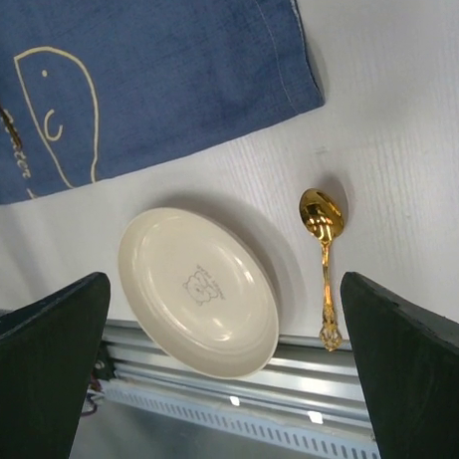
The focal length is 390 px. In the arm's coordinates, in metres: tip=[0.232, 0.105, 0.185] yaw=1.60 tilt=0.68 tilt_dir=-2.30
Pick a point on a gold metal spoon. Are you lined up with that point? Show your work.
Gold metal spoon: at (321, 215)
Going straight down, the gripper lands at: (348, 166)
Error right in the picture: about -0.012 m
Error up in the picture: about -0.038 m
Picture right, in the arm's axes = (cos(yaw), sin(yaw)) = (cos(1.60), sin(1.60)) = (-0.029, 1.000)
Picture up, in the arm's axes = (-sin(yaw), cos(yaw)) = (-1.000, -0.029)
Move = error right * picture right + error up * picture up = -0.012 * (-0.029, 1.000) + (-0.038) * (-1.000, -0.029) = (0.038, -0.011) m
Goal = tip + move = (0.232, 0.105) + (0.038, -0.011) = (0.270, 0.094) m
Length of the move = sqrt(0.038^2 + (-0.011)^2) = 0.040 m
Lined up (within 0.02 m)? 0.040 >= 0.02, so no
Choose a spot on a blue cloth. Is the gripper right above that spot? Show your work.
Blue cloth: at (119, 78)
Going straight down, the gripper lands at: (348, 166)
Error right in the picture: about -0.217 m
Error up in the picture: about 0.053 m
Picture right, in the arm's axes = (cos(yaw), sin(yaw)) = (cos(1.60), sin(1.60)) = (-0.029, 1.000)
Picture up, in the arm's axes = (-sin(yaw), cos(yaw)) = (-1.000, -0.029)
Move = error right * picture right + error up * picture up = -0.217 * (-0.029, 1.000) + 0.053 * (-1.000, -0.029) = (-0.047, -0.219) m
Goal = tip + move = (0.232, 0.105) + (-0.047, -0.219) = (0.185, -0.114) m
Length of the move = sqrt((-0.047)^2 + (-0.219)^2) = 0.224 m
Lined up (within 0.02 m)? 0.224 >= 0.02, so no
